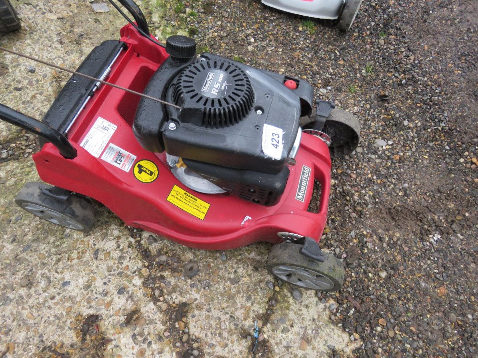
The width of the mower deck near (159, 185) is 402 mm.
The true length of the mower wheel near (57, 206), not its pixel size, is 190 mm.
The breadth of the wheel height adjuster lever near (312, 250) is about 36 mm.
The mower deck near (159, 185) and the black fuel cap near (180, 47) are 303 mm apart.
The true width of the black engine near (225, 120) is 317 mm.
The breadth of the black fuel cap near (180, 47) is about 64 mm.
